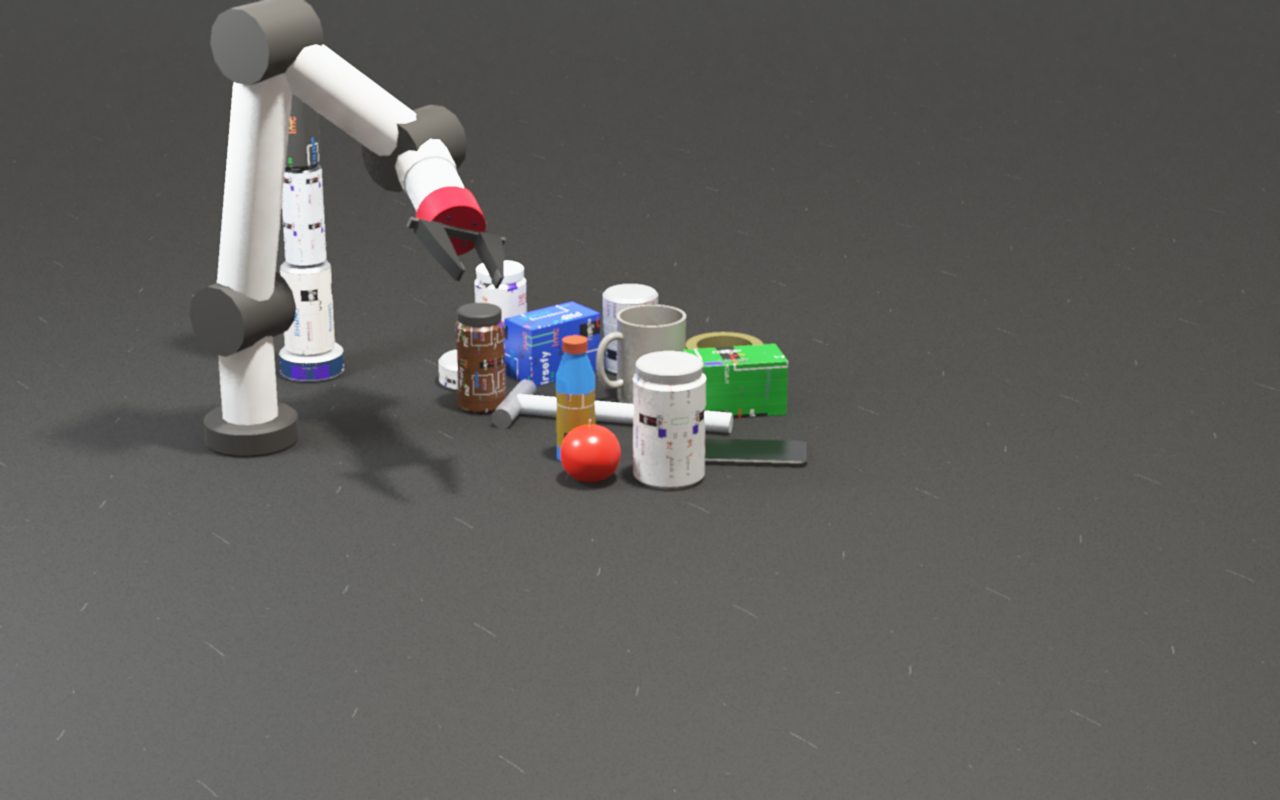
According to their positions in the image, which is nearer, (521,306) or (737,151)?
(521,306)

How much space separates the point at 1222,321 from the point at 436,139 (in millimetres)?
1235

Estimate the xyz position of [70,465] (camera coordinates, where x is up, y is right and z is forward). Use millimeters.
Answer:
(-80, -696, 2676)

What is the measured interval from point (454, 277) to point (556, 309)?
1.716ft

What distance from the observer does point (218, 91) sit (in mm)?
4584

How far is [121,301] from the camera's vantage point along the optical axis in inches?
128.89

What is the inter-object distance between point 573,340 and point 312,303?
17.64 inches

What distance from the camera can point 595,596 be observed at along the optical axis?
2.334 metres

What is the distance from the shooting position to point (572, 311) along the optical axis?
2970 mm

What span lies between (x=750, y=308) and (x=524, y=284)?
0.419 m

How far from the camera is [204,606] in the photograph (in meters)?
2.313

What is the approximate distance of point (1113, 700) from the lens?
2.119m

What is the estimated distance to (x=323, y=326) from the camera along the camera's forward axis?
2930 millimetres

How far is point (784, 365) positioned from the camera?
2.807m

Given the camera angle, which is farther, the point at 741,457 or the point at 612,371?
the point at 612,371

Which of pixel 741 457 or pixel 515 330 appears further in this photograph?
pixel 515 330

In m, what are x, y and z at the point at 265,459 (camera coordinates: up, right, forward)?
(-0.073, -0.461, 2.694)
